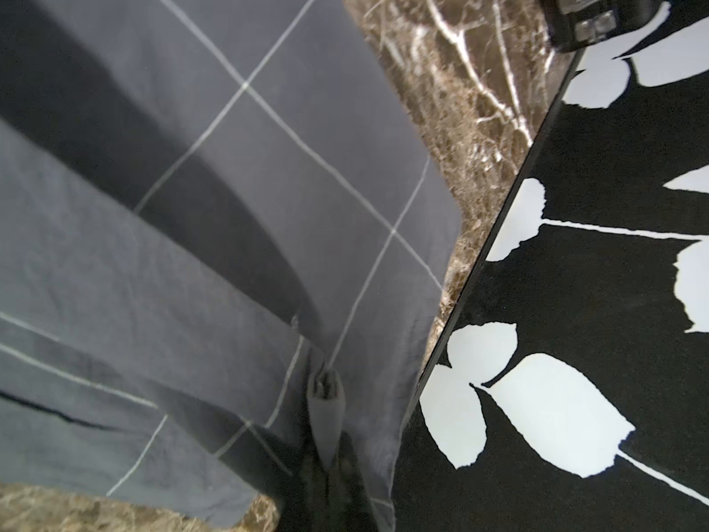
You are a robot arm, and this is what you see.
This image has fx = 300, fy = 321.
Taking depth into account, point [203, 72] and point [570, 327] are 336 millimeters apart.
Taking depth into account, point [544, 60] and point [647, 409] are 277 millimeters apart.
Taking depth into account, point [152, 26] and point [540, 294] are 355 millimeters apart.
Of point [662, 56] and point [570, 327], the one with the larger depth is point [662, 56].
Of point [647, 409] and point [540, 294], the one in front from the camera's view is point [647, 409].
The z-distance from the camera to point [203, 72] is 99 millimeters.
